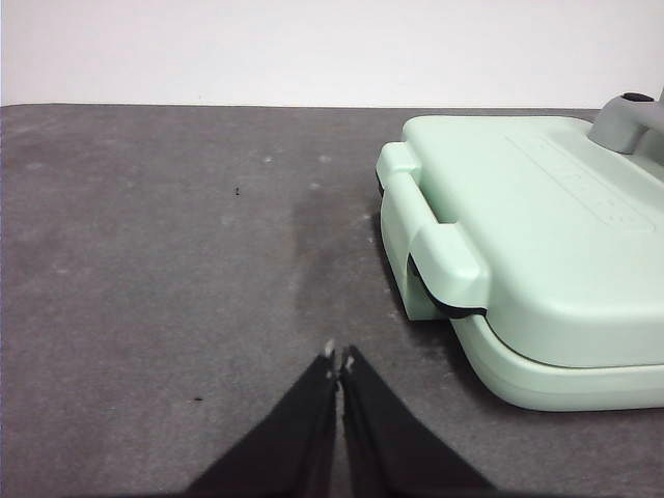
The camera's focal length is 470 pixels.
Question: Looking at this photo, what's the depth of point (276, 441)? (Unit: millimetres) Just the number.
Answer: 78

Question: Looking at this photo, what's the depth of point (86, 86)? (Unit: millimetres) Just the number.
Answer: 639

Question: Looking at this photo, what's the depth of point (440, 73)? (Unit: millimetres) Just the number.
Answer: 693

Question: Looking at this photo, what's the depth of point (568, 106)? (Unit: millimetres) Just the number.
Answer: 740

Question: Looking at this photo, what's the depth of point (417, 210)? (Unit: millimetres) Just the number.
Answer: 284

